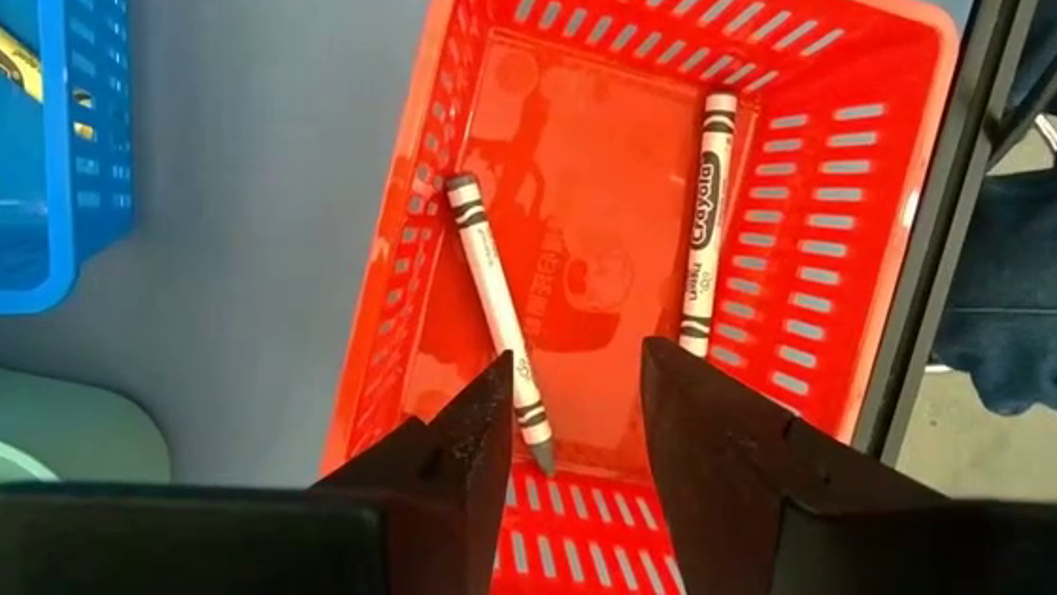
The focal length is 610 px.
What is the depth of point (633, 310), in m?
0.187
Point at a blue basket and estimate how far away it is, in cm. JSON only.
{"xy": [12, 187], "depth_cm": 15.8}
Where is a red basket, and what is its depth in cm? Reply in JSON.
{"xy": [603, 16], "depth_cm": 15.5}
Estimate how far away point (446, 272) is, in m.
0.177
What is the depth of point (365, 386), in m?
0.125
